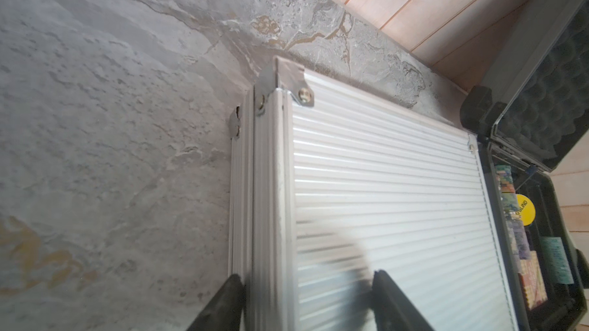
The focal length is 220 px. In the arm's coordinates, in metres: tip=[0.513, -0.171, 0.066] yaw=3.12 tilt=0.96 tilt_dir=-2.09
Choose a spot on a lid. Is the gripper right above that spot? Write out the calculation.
Lid: at (557, 75)
Going straight down, the gripper lands at: (308, 281)
Offset right in the picture ≈ 0.339 m
Offset up in the picture ≈ 0.202 m
Picture right, in the arm's axes = (cos(yaw), sin(yaw)) = (cos(3.12), sin(3.12)) = (-1.000, 0.022)
Picture up, in the arm's axes = (-sin(yaw), cos(yaw)) = (-0.022, -1.000)
Move = offset right · picture right + offset up · picture up = 0.339 · (-1.000, 0.022) + 0.202 · (-0.022, -1.000) = (-0.343, -0.195) m
Target = tip + move = (0.513, -0.171) + (-0.343, -0.195) = (0.170, -0.366) m
Length of the move = √((-0.343)² + (-0.195)²) = 0.395 m
Lined up (within 0.02 m)? 0.395 ≥ 0.02, so no
